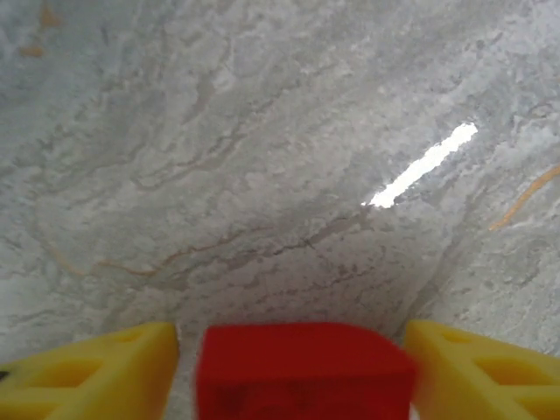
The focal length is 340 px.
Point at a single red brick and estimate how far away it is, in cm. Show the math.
Position in the image: (301, 367)
Endpoints: (197, 371), (416, 371)
Span in pixels = 416 - 197 = 219 px
Actual span ≈ 4.6 cm
Distance = focal length × actual span / span in pixels = 340 × 4.6 / 219 = 7.1 cm
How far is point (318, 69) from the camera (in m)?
0.08
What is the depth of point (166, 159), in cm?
8.1
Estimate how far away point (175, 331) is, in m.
0.09
